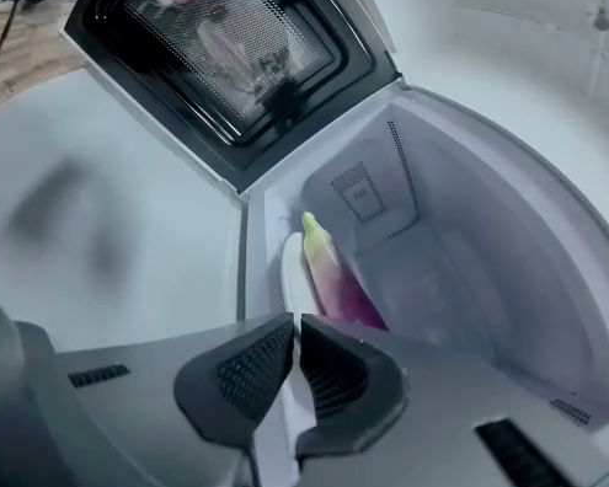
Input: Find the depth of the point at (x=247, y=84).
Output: 151mm.
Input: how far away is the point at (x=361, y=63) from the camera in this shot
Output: 130mm.
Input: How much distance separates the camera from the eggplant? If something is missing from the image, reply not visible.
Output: 148mm.
